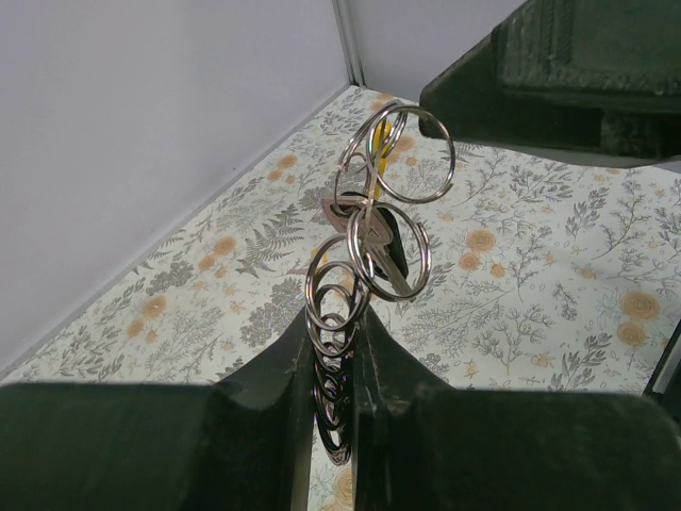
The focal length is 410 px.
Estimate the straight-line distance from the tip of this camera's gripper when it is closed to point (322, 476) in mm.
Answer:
368

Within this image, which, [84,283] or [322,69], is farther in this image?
[322,69]

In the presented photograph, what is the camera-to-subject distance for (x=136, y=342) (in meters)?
0.616

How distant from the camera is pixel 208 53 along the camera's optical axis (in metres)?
0.687

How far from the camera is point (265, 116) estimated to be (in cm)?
83.0

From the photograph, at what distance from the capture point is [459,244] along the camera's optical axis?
591 millimetres

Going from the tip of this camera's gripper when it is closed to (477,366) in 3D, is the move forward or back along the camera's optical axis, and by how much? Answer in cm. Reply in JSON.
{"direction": "forward", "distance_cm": 33.2}

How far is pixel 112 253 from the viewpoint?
28.14 inches

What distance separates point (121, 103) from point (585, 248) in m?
0.699

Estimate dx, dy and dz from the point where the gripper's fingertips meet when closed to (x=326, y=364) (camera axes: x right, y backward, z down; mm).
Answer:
(0, 51, 6)

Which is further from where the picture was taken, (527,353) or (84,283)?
(84,283)

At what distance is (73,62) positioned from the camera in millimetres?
557

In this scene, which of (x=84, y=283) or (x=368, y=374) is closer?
(x=368, y=374)

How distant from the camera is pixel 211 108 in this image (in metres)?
0.735

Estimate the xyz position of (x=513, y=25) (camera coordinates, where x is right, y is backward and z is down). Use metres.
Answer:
(0.029, -0.071, -0.041)

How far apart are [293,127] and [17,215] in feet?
1.680

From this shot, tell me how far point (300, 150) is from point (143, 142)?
283 mm

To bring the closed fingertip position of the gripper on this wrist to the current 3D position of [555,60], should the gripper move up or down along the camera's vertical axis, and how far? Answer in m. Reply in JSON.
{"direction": "up", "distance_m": 0.053}

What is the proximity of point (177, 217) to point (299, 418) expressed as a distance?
0.763 m

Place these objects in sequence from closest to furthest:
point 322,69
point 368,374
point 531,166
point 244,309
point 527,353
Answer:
point 368,374 → point 527,353 → point 244,309 → point 531,166 → point 322,69

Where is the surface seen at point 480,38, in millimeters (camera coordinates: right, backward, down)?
(233, -696, -378)

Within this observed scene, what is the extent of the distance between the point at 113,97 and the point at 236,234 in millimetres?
274

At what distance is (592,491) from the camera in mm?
29

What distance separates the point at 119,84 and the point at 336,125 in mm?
394

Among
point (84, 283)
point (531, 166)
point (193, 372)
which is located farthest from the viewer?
point (84, 283)

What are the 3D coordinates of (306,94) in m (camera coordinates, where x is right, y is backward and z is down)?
(-0.078, -0.883, -0.357)

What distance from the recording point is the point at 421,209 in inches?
25.50
